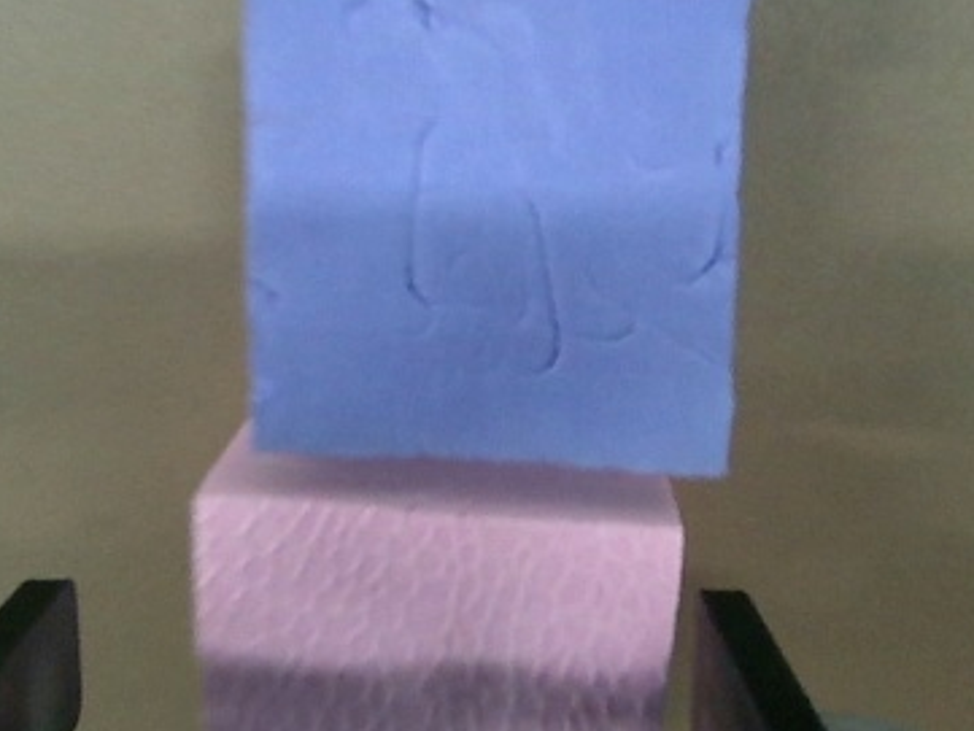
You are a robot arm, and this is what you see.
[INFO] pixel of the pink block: (435,678)
